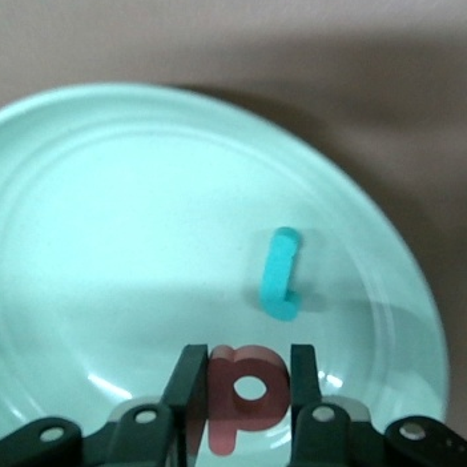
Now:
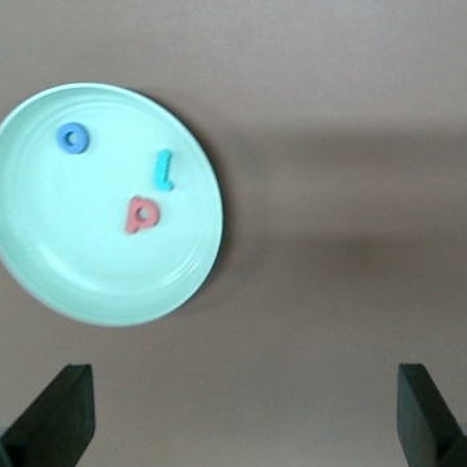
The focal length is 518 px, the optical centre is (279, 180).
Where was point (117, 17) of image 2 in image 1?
out of view
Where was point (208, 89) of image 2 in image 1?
[389, 83]
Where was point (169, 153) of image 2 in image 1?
[298, 238]
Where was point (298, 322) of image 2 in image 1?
out of view
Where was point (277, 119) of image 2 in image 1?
out of view
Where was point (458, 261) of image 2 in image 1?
out of view
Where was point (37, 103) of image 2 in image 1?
out of view
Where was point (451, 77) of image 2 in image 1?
out of view
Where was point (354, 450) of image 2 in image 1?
out of view
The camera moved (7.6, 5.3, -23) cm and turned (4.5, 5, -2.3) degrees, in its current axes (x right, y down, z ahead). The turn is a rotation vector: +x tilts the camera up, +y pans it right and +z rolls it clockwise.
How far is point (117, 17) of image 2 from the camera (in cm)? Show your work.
In image 1: out of view, so can't triangulate
Depth ≈ 39.0 cm
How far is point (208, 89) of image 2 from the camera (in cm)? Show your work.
In image 1: (389, 83)
Lens distortion: small
With the camera's turn undone = (389, 83) rotated by (-4.5, -5, 2.3) degrees = (344, 129)
Shift in x = 344 − 208 = 136 px
Pixels from centre = 344 − 279 = 65 px
Depth = (focal length × move right − pixels from centre × move ahead) ÷ shift = (518 × 7.6 − 65 × (-23)) ÷ 136 = (3936.8 − (-1495)) ÷ 136 = 5431.8 ÷ 136 = 39.9 cm
